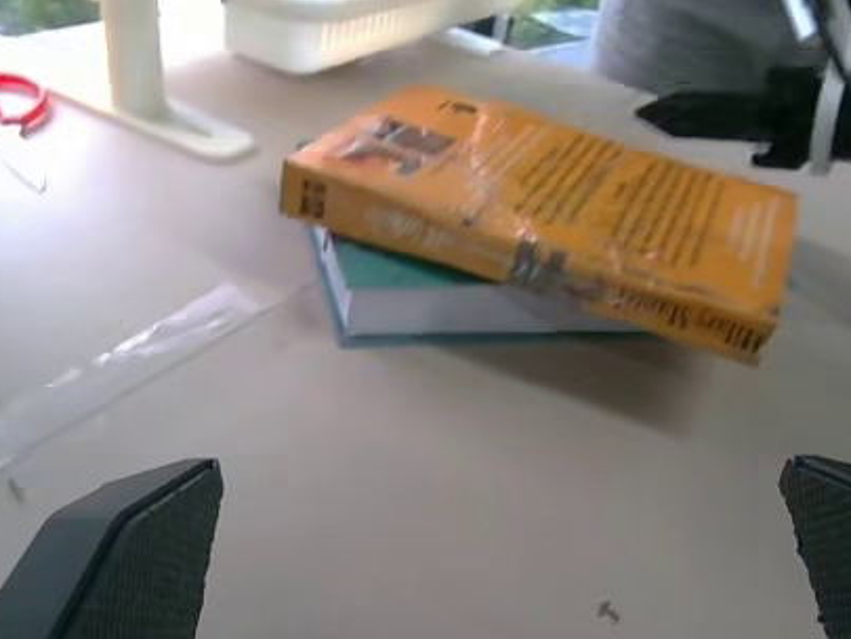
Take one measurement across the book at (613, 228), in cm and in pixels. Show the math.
Actual span ≈ 22.2 cm
Opposite edges: (321, 137), (784, 282)
Apparent span = √((784 − 321)² + (282 − 137)²) = 485 px
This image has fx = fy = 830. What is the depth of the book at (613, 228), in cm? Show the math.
Depth = focal length × actual span / apparent span = 830 × 22.2 / 485 = 38.0 cm
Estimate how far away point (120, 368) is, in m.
0.347
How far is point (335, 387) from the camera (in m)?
0.359
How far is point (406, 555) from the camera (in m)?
0.295
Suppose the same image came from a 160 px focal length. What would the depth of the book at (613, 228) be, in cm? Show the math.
Depth = focal length × actual span / apparent span = 160 × 22.2 / 485 = 7.3 cm
